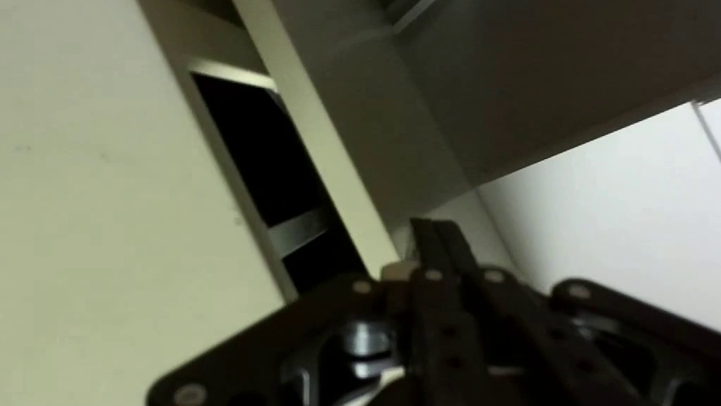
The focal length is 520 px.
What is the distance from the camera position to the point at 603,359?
93mm

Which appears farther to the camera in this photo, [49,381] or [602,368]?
[49,381]

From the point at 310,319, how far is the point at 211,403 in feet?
0.09

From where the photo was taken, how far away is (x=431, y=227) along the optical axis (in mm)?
159

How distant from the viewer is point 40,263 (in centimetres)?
18.2

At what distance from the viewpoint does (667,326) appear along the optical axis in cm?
11.1

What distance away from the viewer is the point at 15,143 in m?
0.18

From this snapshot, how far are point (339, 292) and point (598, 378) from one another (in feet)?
0.18

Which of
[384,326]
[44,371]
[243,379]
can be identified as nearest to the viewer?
[243,379]

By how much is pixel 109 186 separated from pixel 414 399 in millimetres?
148

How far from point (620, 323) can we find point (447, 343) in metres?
0.04

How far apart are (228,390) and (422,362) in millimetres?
34

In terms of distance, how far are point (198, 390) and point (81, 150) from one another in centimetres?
13.6

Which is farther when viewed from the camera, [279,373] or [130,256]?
[130,256]

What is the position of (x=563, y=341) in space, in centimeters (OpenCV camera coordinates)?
(3.7, 2.6, 9.7)

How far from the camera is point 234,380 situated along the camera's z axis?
88mm

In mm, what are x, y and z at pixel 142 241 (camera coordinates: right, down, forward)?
(-81, 14, 187)

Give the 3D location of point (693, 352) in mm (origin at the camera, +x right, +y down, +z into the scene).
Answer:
(64, 29, 103)

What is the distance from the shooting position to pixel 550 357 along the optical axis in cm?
9.2

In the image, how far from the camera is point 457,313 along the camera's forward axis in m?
0.10

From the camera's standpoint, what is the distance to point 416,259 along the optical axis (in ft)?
0.47

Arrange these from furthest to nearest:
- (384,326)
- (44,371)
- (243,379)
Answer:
(44,371) > (384,326) > (243,379)
